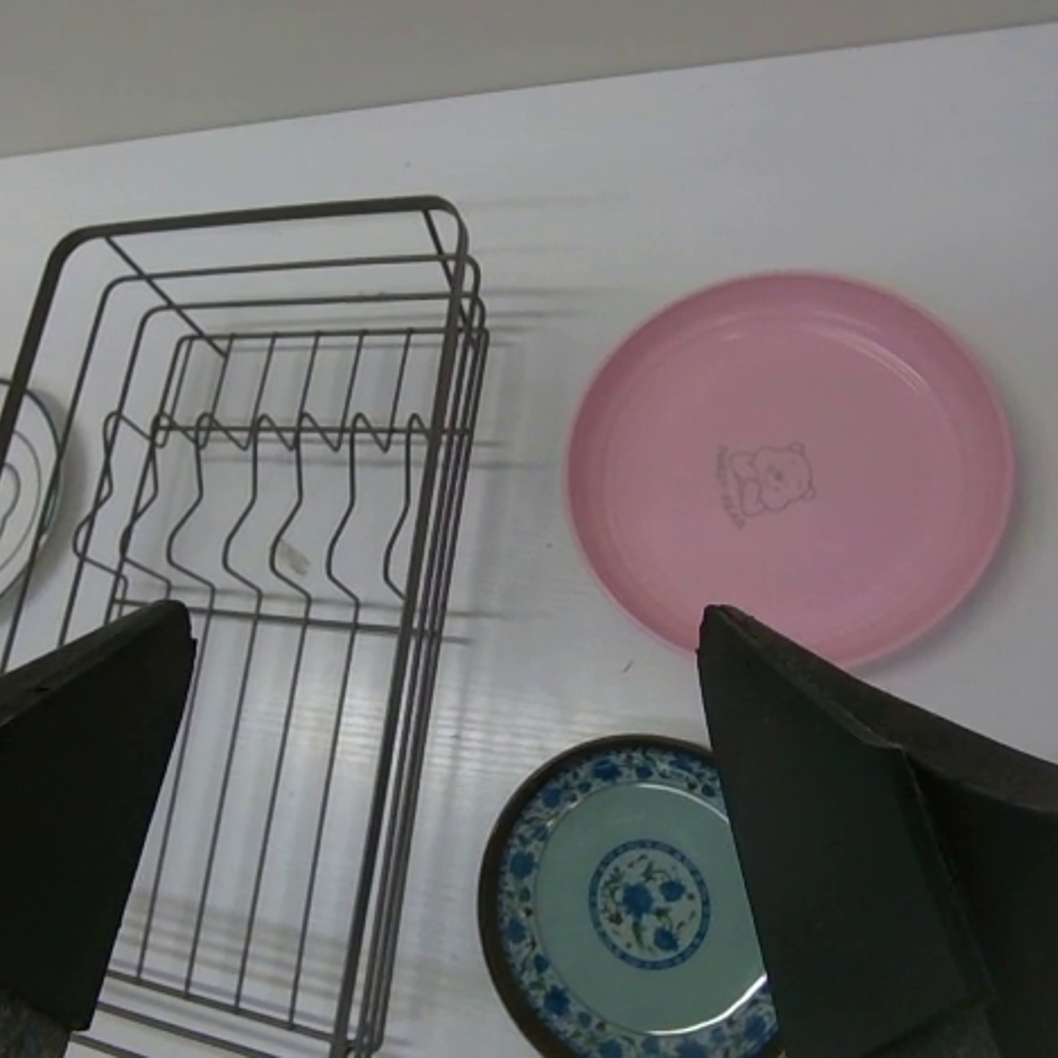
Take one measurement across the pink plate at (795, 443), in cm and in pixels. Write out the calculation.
True span ≈ 20.0 cm
Opposite edges: (572, 443), (1012, 487)
Span in the image = sqrt((1012 - 572)^2 + (487 - 443)^2) = 442 px
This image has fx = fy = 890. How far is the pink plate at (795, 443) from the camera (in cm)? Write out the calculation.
Depth = focal length * true span / span in the image = 890 * 20.0 / 442 = 40.3 cm
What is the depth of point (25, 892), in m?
0.096
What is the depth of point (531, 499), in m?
0.473
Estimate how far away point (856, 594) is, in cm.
40.4
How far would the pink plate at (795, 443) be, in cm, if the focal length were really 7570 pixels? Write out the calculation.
Depth = focal length * true span / span in the image = 7570 * 20.0 / 442 = 342.5 cm
